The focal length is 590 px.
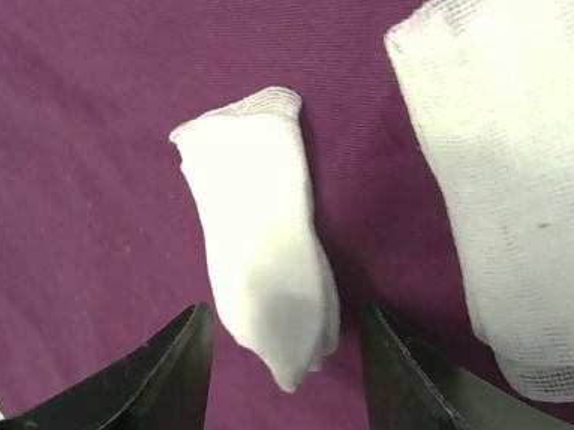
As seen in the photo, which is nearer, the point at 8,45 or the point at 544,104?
the point at 544,104

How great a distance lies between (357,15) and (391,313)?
2.65 inches

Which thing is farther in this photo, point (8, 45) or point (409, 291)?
point (8, 45)

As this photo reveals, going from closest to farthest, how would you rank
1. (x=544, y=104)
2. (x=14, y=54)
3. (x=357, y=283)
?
1. (x=544, y=104)
2. (x=357, y=283)
3. (x=14, y=54)

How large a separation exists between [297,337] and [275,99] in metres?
0.06

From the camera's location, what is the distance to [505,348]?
0.12 m

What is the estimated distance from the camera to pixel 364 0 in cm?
12.3

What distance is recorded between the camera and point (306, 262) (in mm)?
146

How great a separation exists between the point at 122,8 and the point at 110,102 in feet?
0.11

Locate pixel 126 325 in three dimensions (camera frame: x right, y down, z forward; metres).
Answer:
(-0.067, 0.046, 0.245)

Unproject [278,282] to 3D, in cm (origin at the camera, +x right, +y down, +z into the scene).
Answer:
(-0.2, 1.8, 15.4)

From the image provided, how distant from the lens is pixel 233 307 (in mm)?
168

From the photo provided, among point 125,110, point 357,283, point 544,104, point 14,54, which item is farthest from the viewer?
point 14,54

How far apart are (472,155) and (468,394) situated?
0.145 ft

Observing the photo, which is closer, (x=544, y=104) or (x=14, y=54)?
(x=544, y=104)

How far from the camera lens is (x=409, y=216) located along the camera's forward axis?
130mm

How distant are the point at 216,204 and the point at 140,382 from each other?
79 mm

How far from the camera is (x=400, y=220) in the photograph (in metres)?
0.13

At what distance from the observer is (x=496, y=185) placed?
0.11 meters

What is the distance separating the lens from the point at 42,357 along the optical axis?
33.2cm

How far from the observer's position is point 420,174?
0.12 metres

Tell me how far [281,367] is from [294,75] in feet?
0.25

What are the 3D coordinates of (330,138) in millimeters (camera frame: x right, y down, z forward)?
(10, -18, 139)
